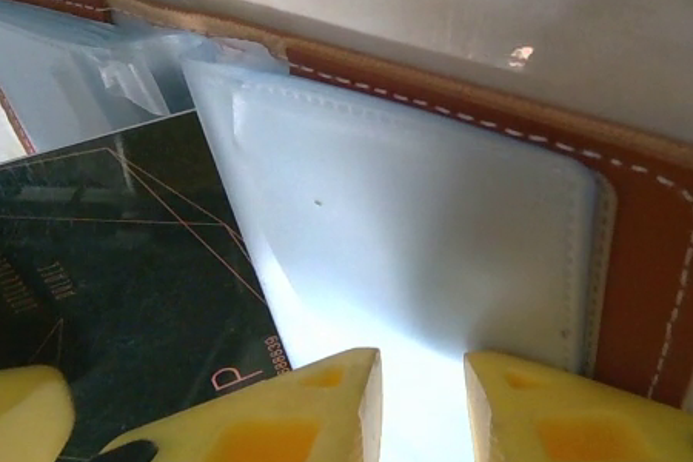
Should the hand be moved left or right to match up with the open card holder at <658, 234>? Right.
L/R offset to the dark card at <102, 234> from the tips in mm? 54 millimeters to the left.
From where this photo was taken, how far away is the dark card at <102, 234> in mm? ~100 millimeters.
